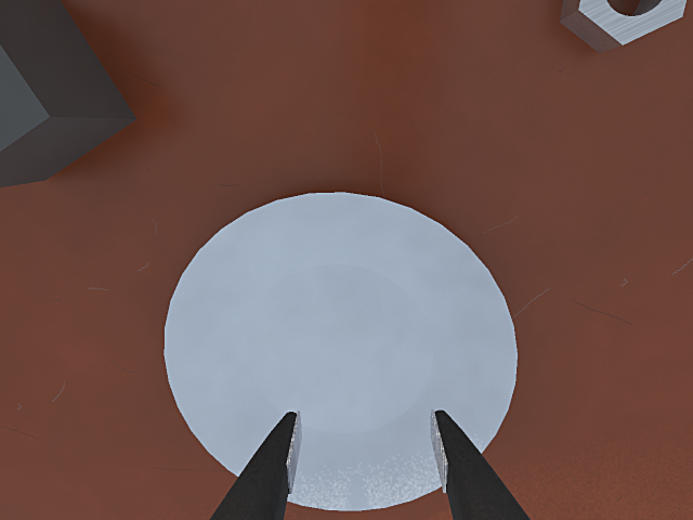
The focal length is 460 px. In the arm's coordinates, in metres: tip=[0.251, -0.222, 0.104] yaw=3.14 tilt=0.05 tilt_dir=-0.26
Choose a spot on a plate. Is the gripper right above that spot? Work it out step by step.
Plate: pixel (340, 345)
Where the gripper would land: (368, 360)
Offset right in the image ≈ -0.015 m
Offset up in the image ≈ 0.009 m
Image right, in the arm's axes = (cos(yaw), sin(yaw)) = (cos(3.14), sin(3.14)) = (-1.000, 0.002)
Image up, in the arm's axes = (-sin(yaw), cos(yaw)) = (-0.002, -1.000)
Move = offset right · image right + offset up · image up = -0.015 · (-1.000, 0.002) + 0.009 · (-0.002, -1.000) = (0.015, -0.009) m
Target = tip + move = (0.251, -0.222) + (0.015, -0.009) = (0.266, -0.231) m
Distance to move = √(0.015² + (-0.009)²) = 0.017 m
Lined up (within 0.02 m)? 0.017 < 0.02, so yes
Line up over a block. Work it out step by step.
Block: pixel (50, 92)
Where the gripper would land: (368, 360)
Offset right in the image ≈ -0.113 m
Offset up in the image ≈ 0.135 m
Image right, in the arm's axes = (cos(yaw), sin(yaw)) = (cos(3.14), sin(3.14)) = (-1.000, 0.002)
Image up, in the arm's axes = (-sin(yaw), cos(yaw)) = (-0.002, -1.000)
Move = offset right · image right + offset up · image up = -0.113 · (-1.000, 0.002) + 0.135 · (-0.002, -1.000) = (0.113, -0.135) m
Target = tip + move = (0.251, -0.222) + (0.113, -0.135) = (0.364, -0.357) m
Distance to move = √(0.113² + (-0.135)²) = 0.176 m
Lined up to begin with (within 0.02 m)? 0.176 ≥ 0.02, so no
